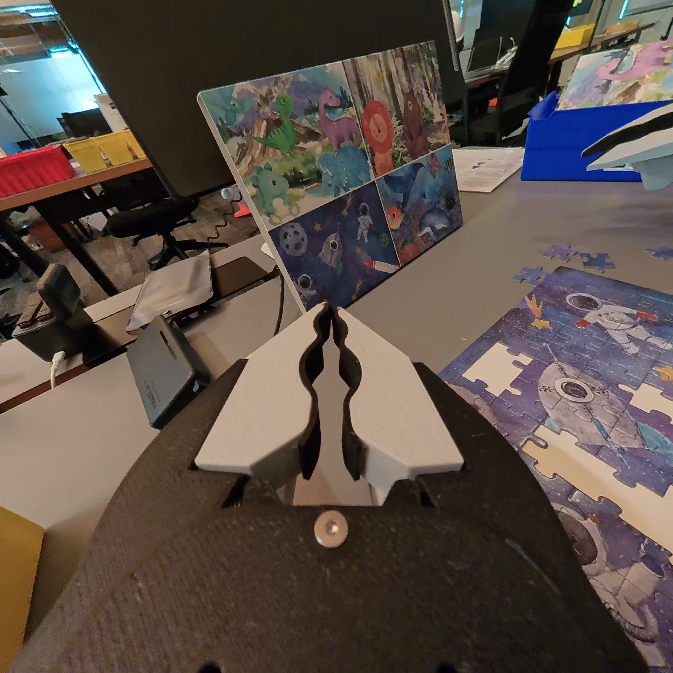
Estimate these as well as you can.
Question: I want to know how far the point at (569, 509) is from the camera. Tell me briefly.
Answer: Maybe 16.0 cm.

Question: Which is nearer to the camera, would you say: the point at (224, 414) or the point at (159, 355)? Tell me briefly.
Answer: The point at (224, 414), it seems.

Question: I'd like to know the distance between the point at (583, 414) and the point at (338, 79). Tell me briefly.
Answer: Around 36.1 cm, point to point.

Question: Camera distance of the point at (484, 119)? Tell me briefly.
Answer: Close to 197.3 cm.

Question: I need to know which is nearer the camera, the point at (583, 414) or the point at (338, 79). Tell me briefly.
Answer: Going with the point at (583, 414).

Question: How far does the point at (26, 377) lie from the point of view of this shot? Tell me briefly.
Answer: Roughly 33.8 cm.

